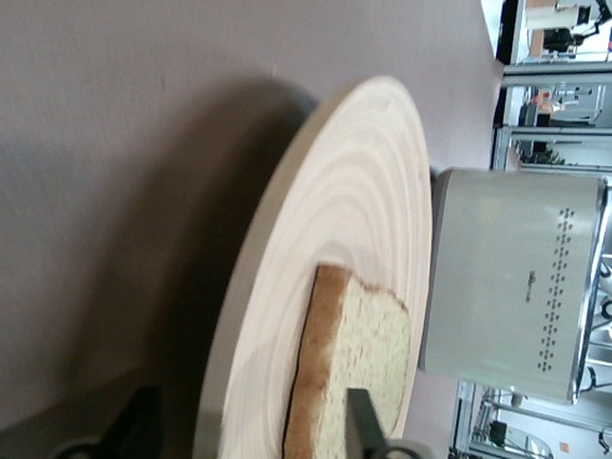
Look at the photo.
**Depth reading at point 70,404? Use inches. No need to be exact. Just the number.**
5

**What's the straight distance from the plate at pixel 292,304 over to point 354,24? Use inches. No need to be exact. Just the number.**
7

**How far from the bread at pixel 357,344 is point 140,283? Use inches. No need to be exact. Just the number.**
5

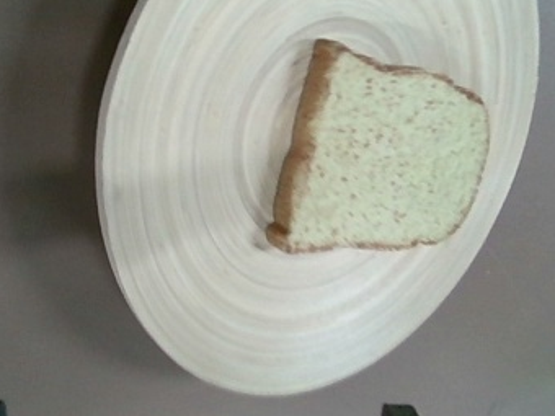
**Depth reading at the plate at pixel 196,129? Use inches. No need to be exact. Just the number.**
12

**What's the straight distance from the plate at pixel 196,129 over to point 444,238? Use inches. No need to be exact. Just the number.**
8

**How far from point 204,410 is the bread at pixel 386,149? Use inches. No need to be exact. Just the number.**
8

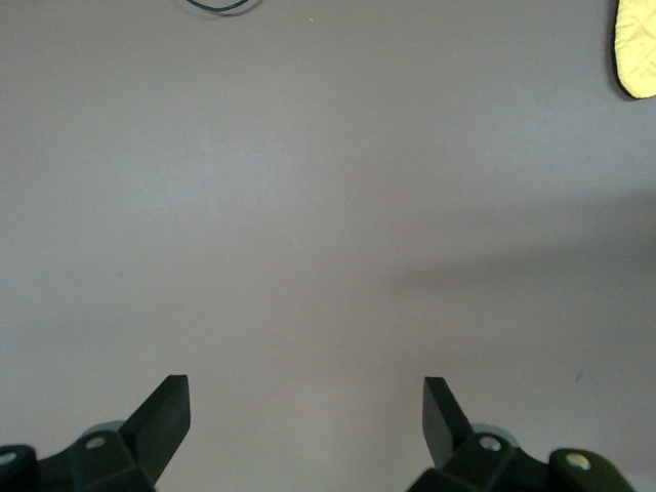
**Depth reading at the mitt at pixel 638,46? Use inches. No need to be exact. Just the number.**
21

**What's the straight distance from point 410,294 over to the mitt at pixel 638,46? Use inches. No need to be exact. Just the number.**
18

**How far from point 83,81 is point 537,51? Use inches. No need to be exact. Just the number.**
26

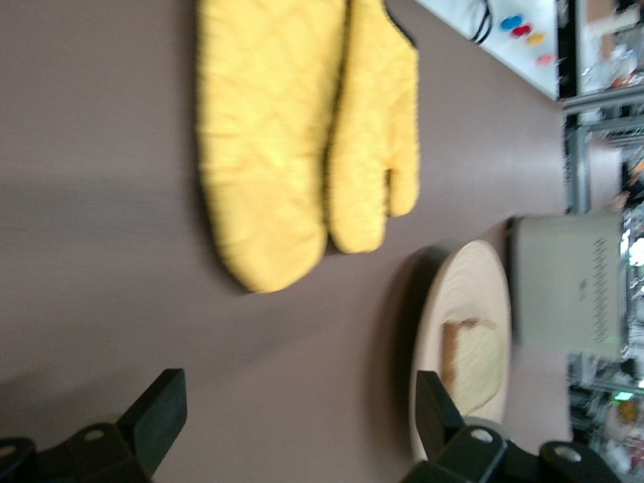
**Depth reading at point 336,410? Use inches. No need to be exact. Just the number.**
13

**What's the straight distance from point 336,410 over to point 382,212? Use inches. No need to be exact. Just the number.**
7

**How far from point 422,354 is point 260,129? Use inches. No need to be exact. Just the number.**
10

